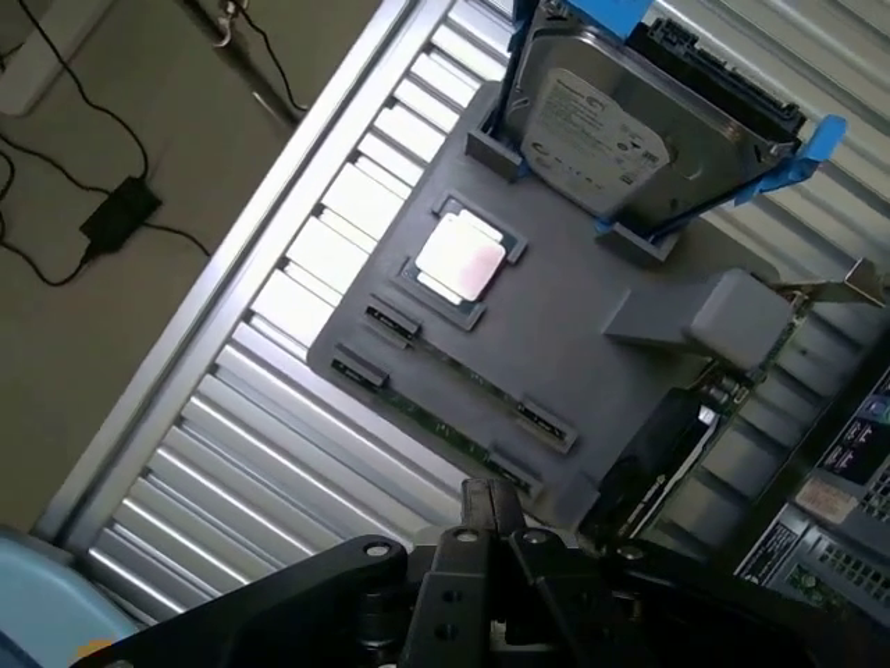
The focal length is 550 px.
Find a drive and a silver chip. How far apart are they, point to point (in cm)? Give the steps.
Drive: at (626, 125), depth ~ 21.4 cm
Silver chip: at (462, 259), depth ~ 31.6 cm
Offset across the image ~ 7.2 cm
Depth offset = 31.6 - 21.4 = 10.2 cm
Distance = sqrt(offset across the image**2 + depth offset**2) = sqrt(7.2**2 + 10.2**2) = 12.5 cm
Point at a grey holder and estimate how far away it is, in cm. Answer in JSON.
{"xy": [584, 336], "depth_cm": 33.0}
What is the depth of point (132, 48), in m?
1.196
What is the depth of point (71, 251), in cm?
121.2
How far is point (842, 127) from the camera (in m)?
0.167
